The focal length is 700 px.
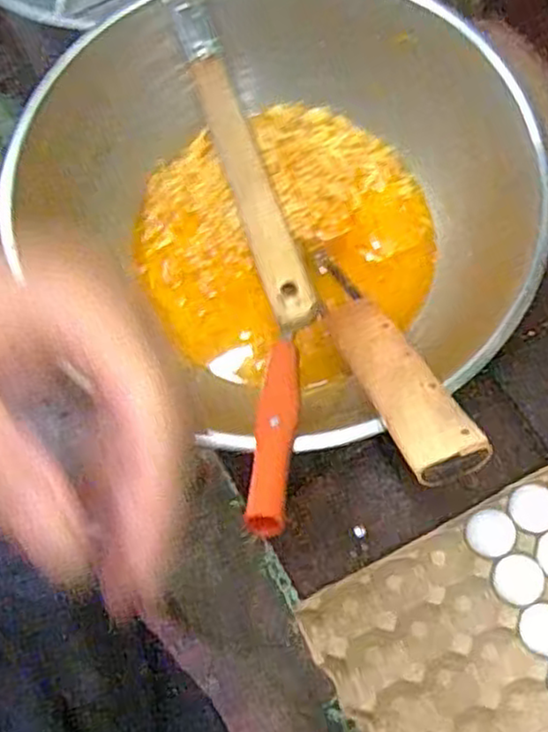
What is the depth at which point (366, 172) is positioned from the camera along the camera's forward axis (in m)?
0.732

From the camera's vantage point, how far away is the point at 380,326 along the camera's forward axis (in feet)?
1.900

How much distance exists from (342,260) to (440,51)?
22.3 centimetres

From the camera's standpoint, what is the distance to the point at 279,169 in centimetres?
74.5

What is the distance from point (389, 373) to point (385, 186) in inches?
10.83

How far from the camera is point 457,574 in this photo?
2.110ft

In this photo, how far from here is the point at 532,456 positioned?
707mm

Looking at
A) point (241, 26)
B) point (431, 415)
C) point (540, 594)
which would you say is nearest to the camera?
point (431, 415)

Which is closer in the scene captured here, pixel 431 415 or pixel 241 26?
pixel 431 415

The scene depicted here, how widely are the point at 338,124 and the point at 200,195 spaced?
166mm

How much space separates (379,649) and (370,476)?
16.5 cm

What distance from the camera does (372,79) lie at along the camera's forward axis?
0.714 meters

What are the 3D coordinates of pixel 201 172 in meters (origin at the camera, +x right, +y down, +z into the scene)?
(-0.076, -0.205, 0.745)

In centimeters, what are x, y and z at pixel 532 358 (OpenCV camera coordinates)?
(26.9, -0.8, 72.0)

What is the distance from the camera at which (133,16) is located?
662 millimetres

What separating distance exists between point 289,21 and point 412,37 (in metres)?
0.124

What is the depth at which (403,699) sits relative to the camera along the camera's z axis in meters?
0.624

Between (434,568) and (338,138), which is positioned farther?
(338,138)

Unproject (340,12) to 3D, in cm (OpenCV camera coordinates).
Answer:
(6.6, -34.9, 68.3)

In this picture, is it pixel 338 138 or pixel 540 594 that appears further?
pixel 338 138

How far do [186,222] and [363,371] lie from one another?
0.285m

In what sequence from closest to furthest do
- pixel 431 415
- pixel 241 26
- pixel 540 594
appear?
pixel 431 415 → pixel 540 594 → pixel 241 26

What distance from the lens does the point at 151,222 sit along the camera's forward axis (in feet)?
2.415
